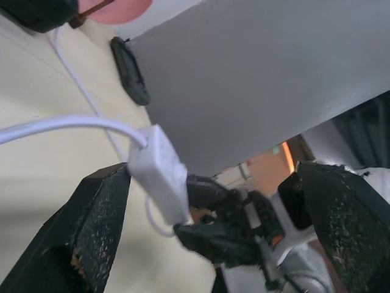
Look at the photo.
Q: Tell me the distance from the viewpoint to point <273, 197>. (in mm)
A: approximately 214 mm
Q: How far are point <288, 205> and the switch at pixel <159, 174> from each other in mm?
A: approximately 143 mm
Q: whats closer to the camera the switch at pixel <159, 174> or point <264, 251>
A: the switch at pixel <159, 174>
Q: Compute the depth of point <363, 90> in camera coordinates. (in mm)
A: approximately 873 mm
